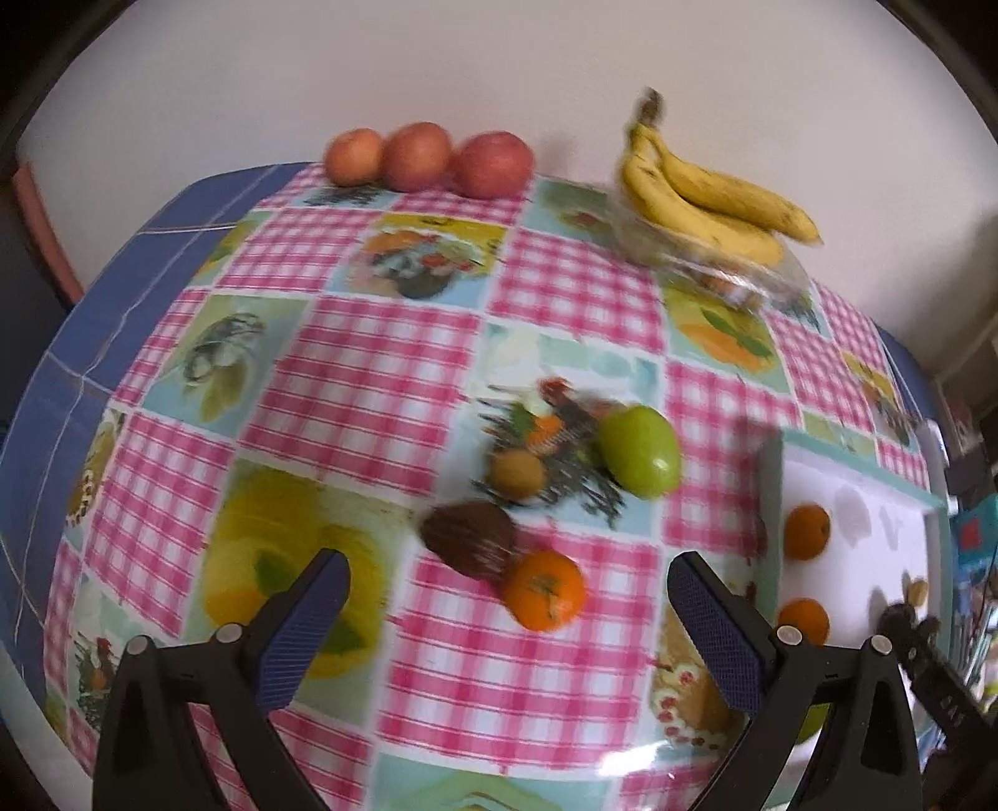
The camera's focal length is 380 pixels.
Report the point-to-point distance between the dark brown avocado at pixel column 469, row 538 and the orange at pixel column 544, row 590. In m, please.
Somewhere around 0.038 m.

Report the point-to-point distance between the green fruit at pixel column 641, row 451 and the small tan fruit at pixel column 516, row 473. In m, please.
Somewhere around 0.061 m.

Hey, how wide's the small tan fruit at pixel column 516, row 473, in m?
0.026 m

